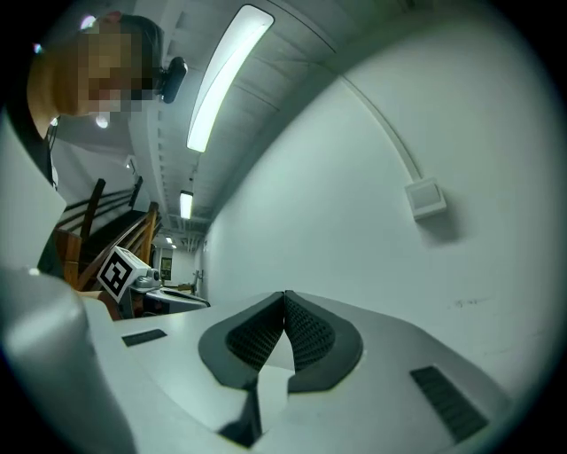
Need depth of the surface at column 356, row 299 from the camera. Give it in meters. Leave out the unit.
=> 0.36
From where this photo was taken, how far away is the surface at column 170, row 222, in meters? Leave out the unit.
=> 3.01
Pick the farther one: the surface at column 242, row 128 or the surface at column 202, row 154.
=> surface at column 202, row 154
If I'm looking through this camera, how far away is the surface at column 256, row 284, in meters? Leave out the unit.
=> 0.85
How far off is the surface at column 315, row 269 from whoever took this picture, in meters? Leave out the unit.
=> 0.51
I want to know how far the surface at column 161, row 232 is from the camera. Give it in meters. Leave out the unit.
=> 3.15
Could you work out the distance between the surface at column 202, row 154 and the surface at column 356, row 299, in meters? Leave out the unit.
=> 2.09
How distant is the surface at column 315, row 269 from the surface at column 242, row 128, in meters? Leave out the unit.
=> 1.54
